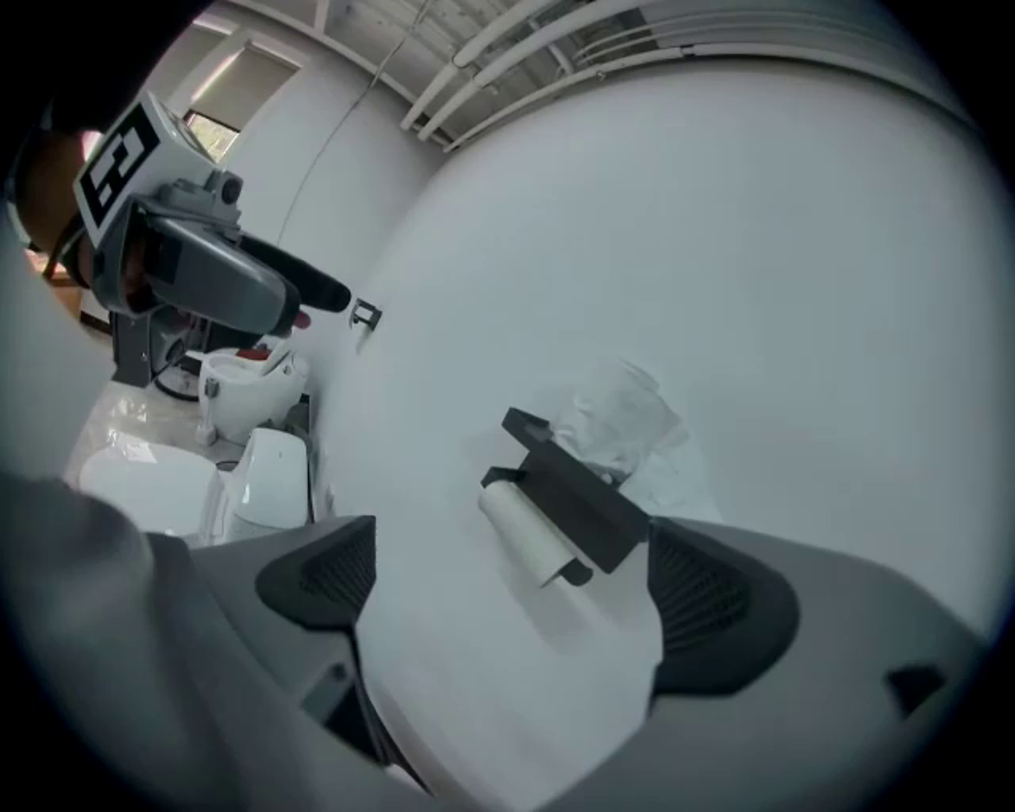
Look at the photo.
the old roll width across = 43 mm.
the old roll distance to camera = 196 mm.
